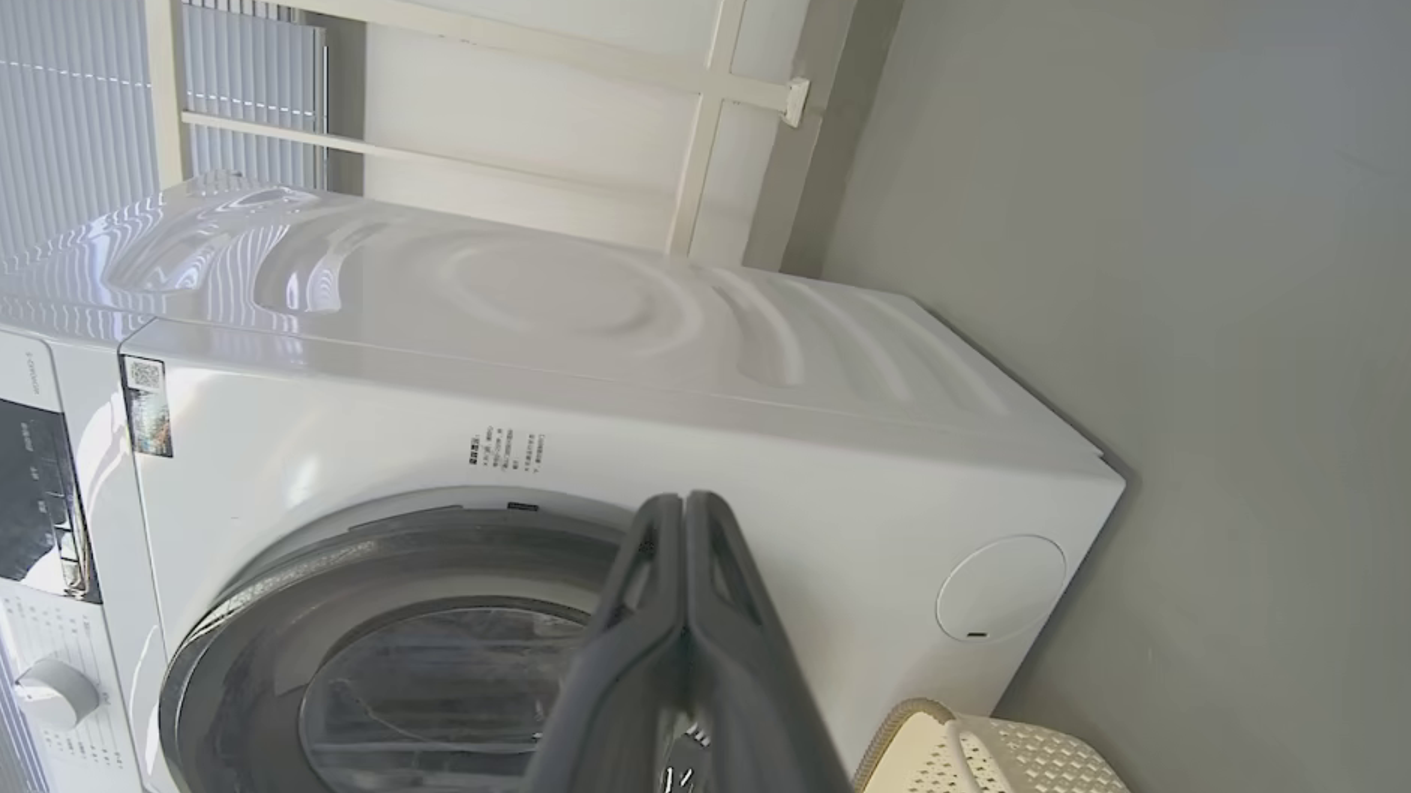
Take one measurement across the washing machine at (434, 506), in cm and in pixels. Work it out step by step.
True span ≈ 81.3 cm
Edges: (11, 671), (928, 315)
Apparent span = √((928 − 11)² + (671 − 315)²) = 984 px
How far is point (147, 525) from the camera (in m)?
0.457
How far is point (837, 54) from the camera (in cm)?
105.5
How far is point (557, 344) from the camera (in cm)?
51.1
